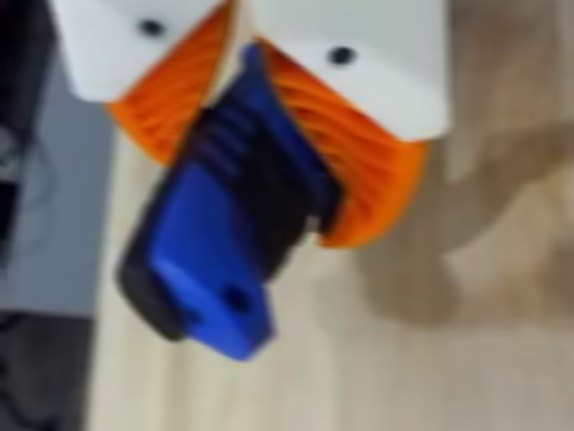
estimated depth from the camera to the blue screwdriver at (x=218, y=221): 0.149 metres
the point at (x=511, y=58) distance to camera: 0.237 metres
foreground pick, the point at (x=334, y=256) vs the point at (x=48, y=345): the point at (x=334, y=256)
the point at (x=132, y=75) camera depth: 0.166 metres
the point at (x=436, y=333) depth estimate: 0.240 metres
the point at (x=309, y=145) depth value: 0.172 metres
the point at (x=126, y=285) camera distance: 0.144 metres
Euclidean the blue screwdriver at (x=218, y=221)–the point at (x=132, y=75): 0.053 metres
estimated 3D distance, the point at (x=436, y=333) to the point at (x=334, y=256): 0.061 metres
